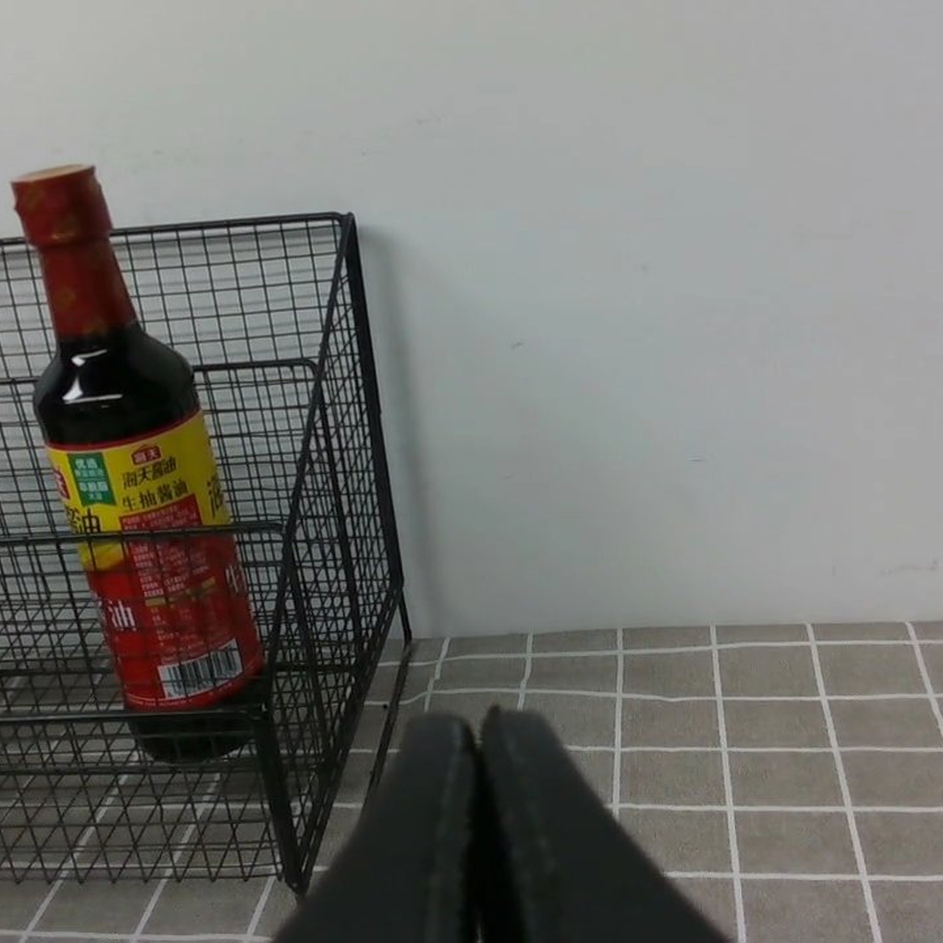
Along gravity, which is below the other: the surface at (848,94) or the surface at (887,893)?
the surface at (887,893)

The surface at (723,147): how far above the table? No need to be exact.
25 cm

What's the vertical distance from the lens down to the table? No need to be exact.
36 cm

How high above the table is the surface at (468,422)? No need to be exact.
13 cm

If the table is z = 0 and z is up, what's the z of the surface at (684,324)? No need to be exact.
17 cm

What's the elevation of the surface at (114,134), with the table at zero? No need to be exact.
29 cm

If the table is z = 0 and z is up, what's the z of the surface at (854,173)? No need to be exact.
23 cm

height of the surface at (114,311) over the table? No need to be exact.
24 cm

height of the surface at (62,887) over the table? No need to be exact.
0 cm

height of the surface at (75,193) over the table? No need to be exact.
28 cm

